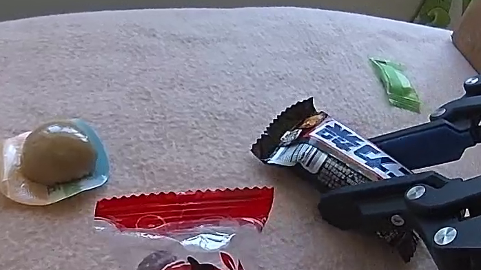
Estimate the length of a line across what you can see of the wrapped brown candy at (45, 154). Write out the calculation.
Real size: about 2.8 cm
Edge pixels: (36, 127), (62, 199)
Apparent size = sqrt((62 - 36)^2 + (199 - 127)^2) = 77 px
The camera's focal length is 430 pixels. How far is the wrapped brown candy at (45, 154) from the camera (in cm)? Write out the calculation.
Distance = focal length * real size / apparent size = 430 * 2.8 / 77 = 15.6 cm
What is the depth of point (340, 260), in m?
0.156
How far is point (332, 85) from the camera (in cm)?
22.3
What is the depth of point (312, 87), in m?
0.219
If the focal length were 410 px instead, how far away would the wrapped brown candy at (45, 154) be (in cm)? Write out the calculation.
Distance = focal length * real size / apparent size = 410 * 2.8 / 77 = 14.9 cm
